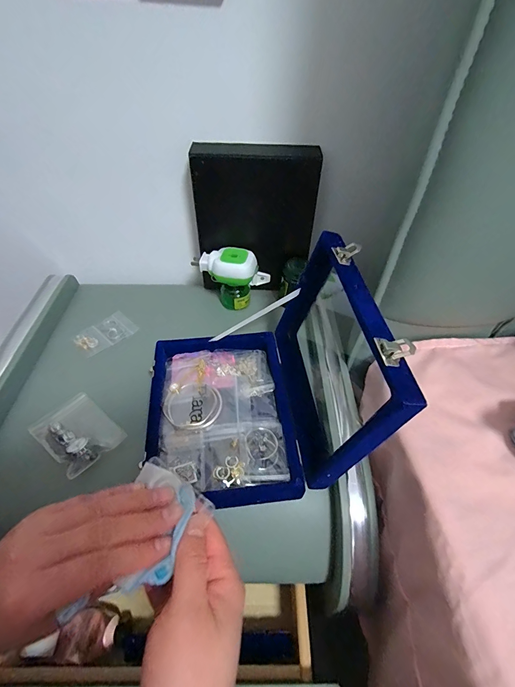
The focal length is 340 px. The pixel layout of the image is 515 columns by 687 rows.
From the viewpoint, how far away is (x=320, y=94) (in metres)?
0.405

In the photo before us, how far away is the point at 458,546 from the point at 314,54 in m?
0.498

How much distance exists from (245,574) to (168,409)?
8.08 inches

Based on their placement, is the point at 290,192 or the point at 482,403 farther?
the point at 290,192

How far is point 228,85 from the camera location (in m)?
0.396

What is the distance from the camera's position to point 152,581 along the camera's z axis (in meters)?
0.215

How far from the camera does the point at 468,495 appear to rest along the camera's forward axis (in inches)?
10.07

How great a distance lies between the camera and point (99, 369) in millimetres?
450

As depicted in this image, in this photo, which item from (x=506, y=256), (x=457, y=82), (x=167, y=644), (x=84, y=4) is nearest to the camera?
(x=167, y=644)

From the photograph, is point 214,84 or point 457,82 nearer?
point 457,82

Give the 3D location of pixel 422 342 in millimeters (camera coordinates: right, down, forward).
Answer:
(177, -1, 359)

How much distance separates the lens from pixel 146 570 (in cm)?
21.6

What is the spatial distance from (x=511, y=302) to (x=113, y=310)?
1.641 feet

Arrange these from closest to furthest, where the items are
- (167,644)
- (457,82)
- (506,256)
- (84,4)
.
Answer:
1. (167,644)
2. (457,82)
3. (506,256)
4. (84,4)

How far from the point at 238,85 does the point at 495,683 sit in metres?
0.562

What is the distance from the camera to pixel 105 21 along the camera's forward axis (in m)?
0.356

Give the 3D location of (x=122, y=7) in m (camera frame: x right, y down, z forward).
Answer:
(-0.136, -0.339, 0.338)

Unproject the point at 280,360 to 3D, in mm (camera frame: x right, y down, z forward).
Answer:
(29, 21, 416)

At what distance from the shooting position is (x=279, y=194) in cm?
44.8

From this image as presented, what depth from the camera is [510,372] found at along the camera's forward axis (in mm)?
326

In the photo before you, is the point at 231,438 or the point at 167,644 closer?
the point at 167,644

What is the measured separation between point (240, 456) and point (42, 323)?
346 mm

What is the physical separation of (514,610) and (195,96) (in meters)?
0.565
